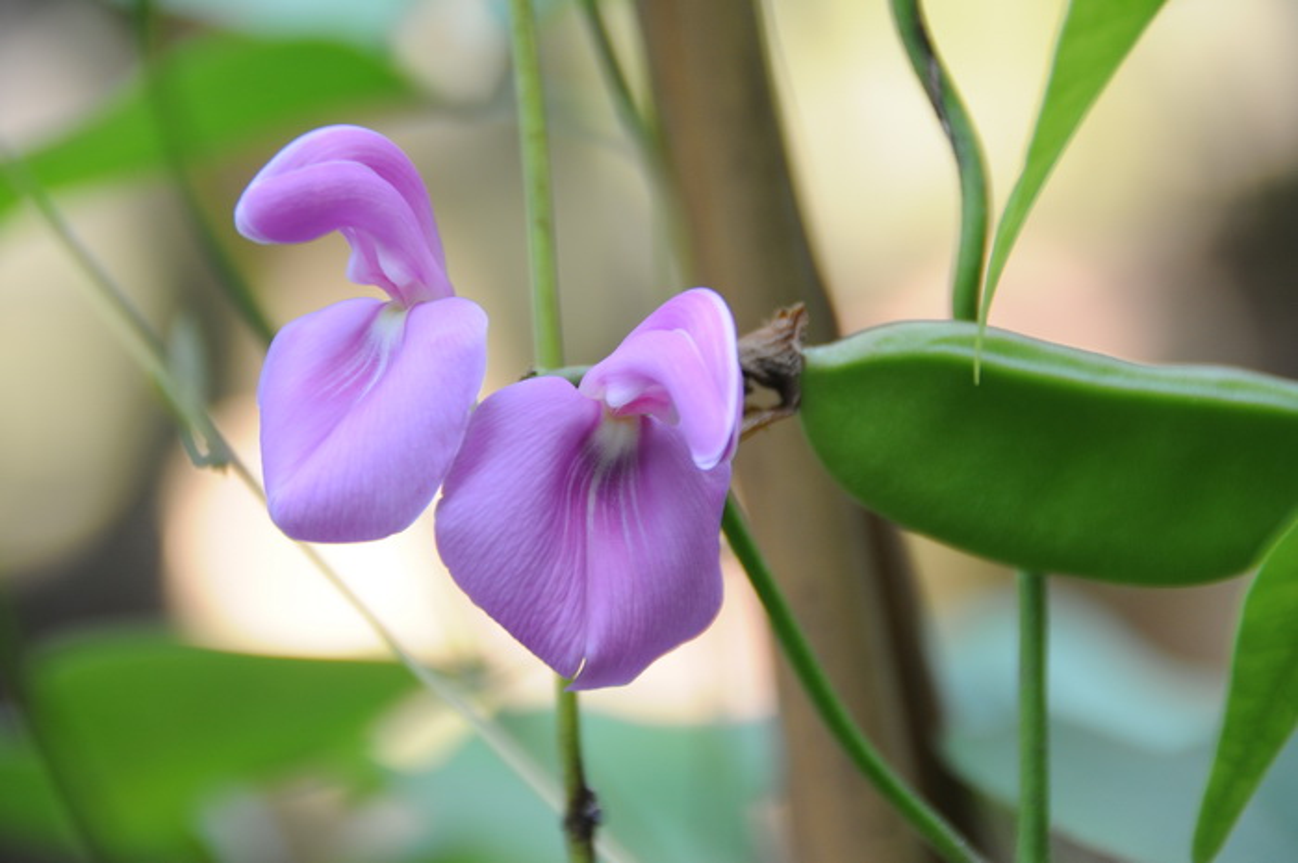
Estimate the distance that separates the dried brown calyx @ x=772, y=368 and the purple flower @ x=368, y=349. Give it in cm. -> 3.5cm
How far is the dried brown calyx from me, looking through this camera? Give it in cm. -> 18.0cm
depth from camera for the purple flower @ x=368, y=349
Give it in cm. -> 17.1cm
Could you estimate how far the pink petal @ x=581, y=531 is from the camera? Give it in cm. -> 16.3cm
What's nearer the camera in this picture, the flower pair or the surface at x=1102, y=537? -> The flower pair
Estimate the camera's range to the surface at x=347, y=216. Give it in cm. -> 17.5cm
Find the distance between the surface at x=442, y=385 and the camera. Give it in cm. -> 15.7cm
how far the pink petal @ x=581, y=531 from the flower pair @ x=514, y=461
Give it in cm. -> 0.8cm
